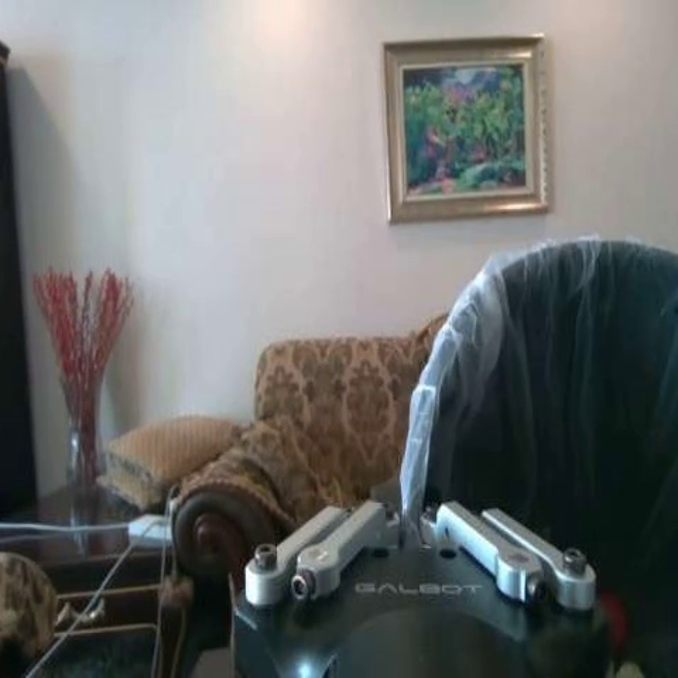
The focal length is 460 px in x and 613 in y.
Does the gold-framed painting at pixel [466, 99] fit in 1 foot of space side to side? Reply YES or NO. NO.
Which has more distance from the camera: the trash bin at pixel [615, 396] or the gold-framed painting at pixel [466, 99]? The gold-framed painting.
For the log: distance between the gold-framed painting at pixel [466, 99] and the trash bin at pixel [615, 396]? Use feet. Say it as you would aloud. Seven feet.
